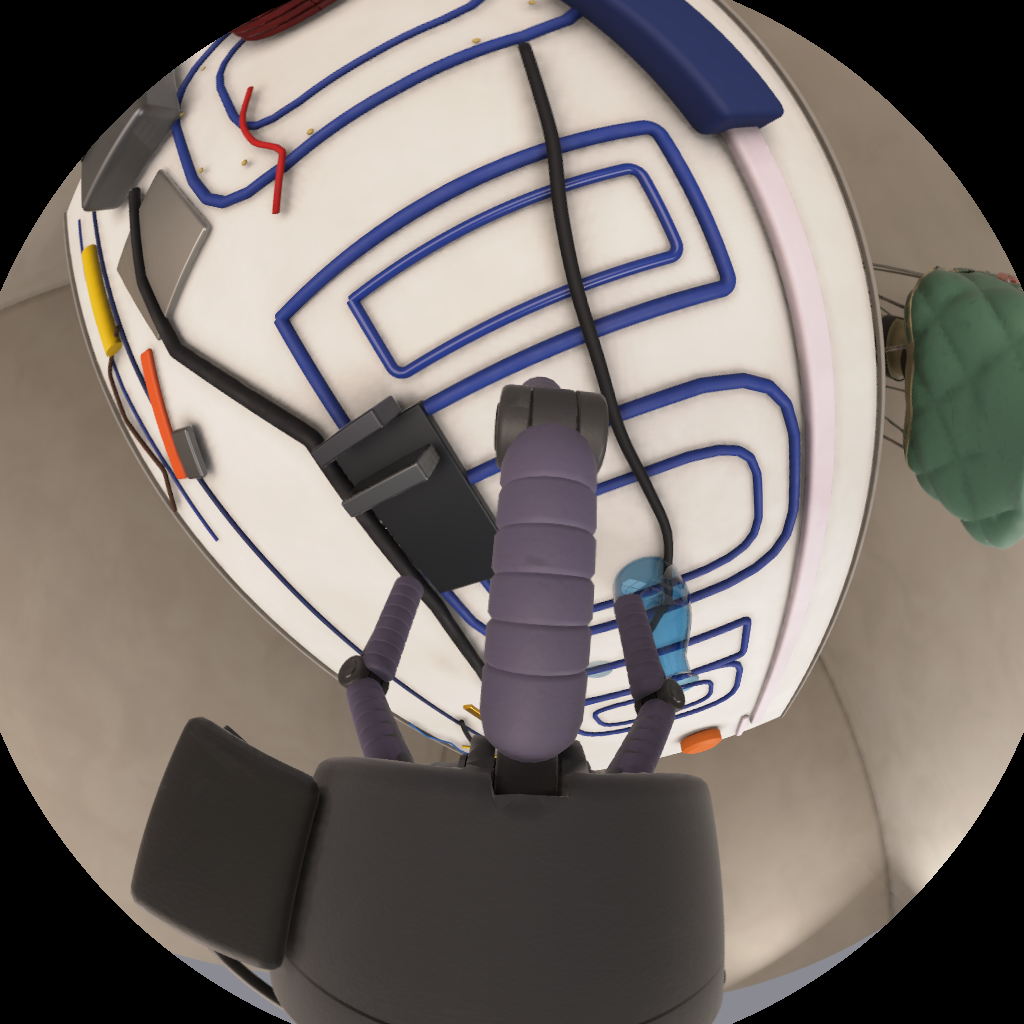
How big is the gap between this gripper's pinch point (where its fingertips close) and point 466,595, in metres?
0.337

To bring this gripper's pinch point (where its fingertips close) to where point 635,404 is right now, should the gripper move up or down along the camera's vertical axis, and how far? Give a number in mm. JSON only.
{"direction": "up", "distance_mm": 110}

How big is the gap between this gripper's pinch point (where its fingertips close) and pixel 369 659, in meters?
0.074

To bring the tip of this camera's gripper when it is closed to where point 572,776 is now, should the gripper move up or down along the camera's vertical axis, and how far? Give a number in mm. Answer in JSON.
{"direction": "down", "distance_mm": 19}

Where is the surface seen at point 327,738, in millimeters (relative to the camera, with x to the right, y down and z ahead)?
(-1196, 1468, 1600)

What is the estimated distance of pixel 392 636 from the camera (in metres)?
0.116

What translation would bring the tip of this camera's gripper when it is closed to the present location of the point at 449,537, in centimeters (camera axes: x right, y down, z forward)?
(-7.5, 1.5, 23.9)

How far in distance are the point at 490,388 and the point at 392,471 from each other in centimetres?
11.5

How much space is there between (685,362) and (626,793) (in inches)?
12.71

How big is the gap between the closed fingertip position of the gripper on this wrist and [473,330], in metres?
0.210

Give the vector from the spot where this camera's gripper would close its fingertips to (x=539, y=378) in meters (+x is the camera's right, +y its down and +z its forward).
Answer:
(0.003, -0.051, -0.041)

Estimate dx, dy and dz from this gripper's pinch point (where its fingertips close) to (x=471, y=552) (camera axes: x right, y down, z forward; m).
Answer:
(-0.051, 0.033, 0.250)

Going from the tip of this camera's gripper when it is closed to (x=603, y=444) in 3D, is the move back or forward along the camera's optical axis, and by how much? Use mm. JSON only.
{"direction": "back", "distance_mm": 85}

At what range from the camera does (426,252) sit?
21.5 cm

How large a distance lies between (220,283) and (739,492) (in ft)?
2.138

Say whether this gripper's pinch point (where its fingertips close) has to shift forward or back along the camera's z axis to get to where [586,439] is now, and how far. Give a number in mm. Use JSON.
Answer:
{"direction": "back", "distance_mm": 85}

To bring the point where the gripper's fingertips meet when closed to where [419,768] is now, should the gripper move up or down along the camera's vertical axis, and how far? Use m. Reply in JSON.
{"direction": "down", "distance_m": 0.019}

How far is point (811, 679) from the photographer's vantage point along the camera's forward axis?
58.86 inches

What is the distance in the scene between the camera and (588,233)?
0.673ft

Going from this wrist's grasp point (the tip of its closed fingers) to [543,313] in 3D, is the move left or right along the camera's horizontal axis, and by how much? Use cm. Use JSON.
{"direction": "right", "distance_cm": 2.2}
